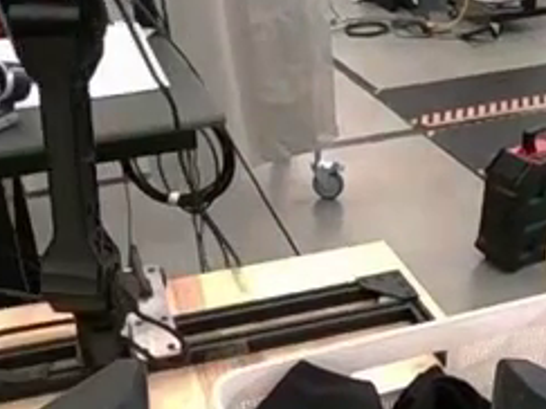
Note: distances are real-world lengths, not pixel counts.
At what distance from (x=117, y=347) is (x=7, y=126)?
439 millimetres

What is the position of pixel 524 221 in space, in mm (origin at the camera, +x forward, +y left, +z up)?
(2200, -755, -55)

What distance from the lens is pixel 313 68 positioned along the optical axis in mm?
2438

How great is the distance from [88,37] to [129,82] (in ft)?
1.708

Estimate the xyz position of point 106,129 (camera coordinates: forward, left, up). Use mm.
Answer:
(1037, 239, 106)

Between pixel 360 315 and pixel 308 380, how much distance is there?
1.292 feet

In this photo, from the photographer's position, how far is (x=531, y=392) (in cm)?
9.0

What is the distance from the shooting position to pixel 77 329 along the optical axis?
823mm

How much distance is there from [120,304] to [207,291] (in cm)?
14.5

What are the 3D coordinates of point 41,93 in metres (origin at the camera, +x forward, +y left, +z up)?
(0.663, 0.212, 0.101)

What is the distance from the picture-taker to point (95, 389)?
3.49 inches

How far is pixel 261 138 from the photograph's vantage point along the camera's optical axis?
247.3 centimetres

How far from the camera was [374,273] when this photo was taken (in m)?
0.945

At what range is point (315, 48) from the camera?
2.411m

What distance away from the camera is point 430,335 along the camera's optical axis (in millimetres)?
524

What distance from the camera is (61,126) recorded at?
67.5 centimetres

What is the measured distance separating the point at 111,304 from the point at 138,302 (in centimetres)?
6.9

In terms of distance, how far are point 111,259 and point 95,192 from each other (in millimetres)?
86
